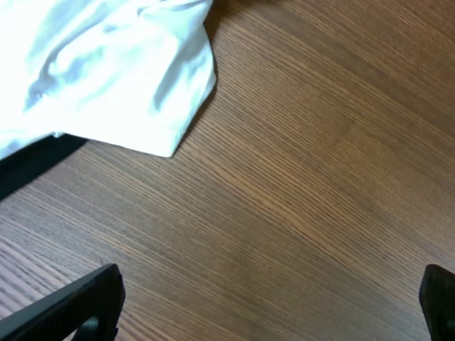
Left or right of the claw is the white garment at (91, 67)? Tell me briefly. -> The answer is left.
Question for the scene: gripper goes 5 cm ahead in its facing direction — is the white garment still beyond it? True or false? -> True.
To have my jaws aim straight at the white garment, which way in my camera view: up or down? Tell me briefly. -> I'd say up.
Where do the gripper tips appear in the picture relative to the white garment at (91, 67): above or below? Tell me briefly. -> The gripper tips appear below the white garment at (91, 67) in the picture.
